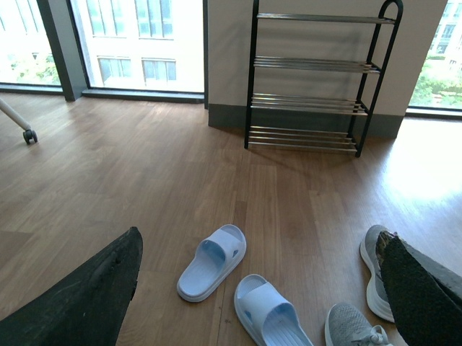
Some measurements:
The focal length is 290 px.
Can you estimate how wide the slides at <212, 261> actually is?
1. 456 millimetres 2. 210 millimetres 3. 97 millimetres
3
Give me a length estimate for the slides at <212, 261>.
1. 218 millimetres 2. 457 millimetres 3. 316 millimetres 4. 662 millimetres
1
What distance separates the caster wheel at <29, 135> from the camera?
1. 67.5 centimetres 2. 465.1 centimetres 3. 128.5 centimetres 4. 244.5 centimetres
3
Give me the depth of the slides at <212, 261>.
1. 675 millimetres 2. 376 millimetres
1
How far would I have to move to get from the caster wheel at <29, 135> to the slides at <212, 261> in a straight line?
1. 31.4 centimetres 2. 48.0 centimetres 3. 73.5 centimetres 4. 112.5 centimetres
4
